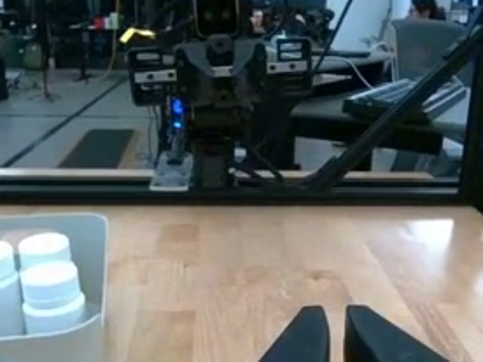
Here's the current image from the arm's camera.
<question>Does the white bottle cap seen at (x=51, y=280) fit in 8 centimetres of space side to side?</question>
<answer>Yes</answer>
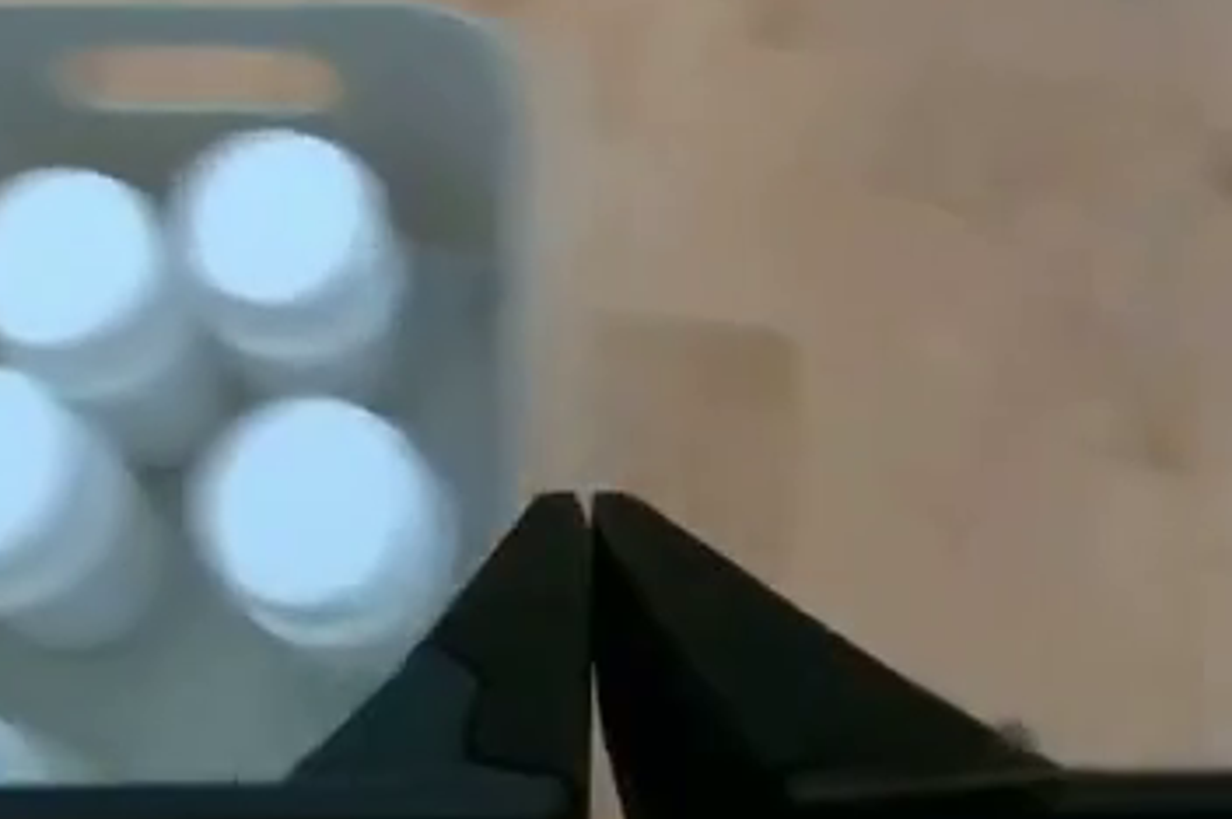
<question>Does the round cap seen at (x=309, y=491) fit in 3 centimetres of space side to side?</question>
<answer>No</answer>
